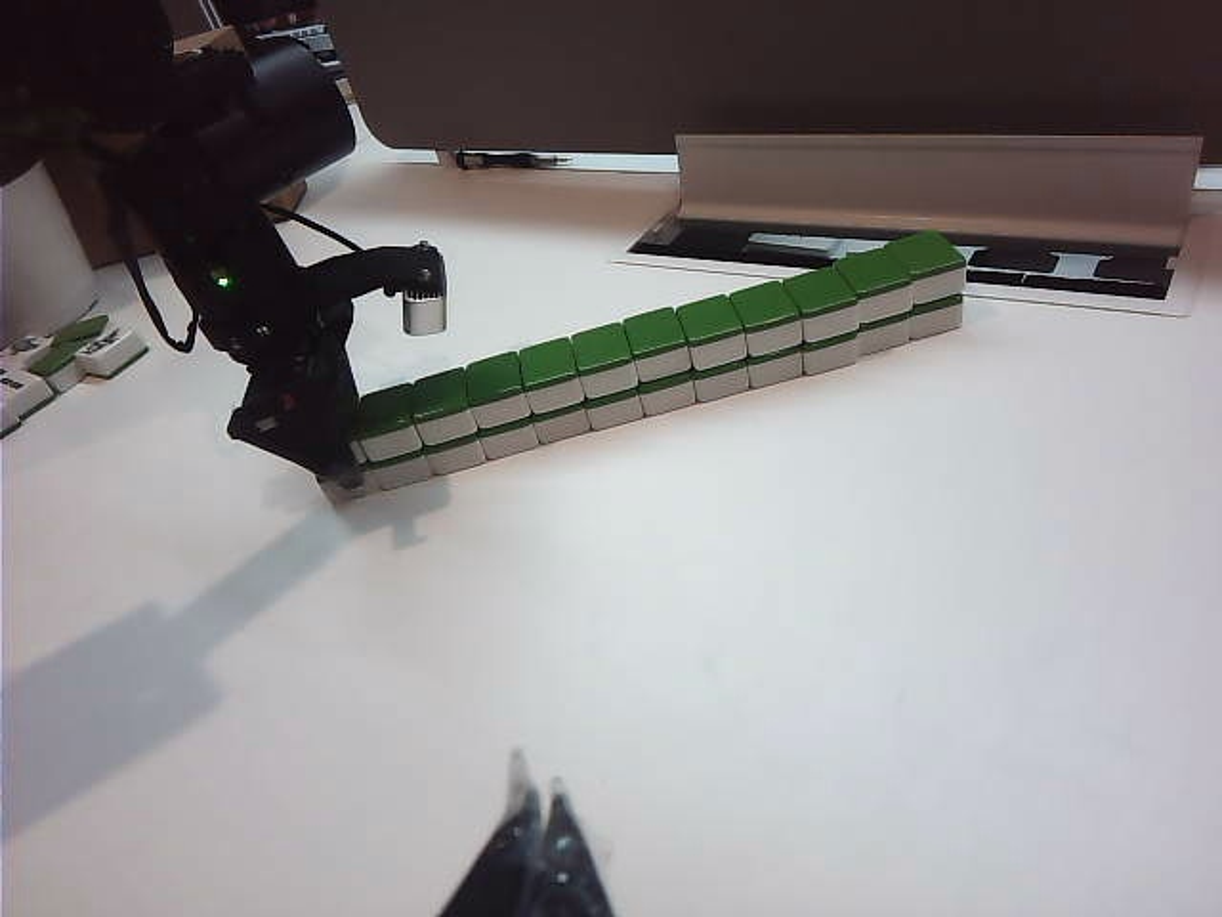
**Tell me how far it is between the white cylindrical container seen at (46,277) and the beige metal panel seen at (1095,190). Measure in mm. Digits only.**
841

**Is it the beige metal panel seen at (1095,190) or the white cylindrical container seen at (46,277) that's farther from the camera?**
white cylindrical container

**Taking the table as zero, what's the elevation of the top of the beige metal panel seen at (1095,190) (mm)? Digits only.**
51

